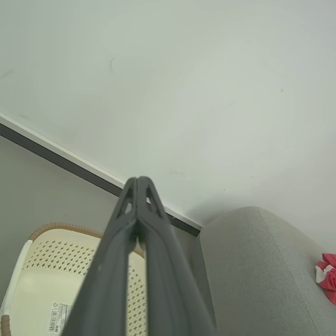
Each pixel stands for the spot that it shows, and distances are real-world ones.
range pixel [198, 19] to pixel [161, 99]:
7.4 inches.
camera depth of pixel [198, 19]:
20.0 inches.
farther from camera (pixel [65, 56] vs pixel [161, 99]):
Pixel [161, 99].
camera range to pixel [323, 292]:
21.4 inches.
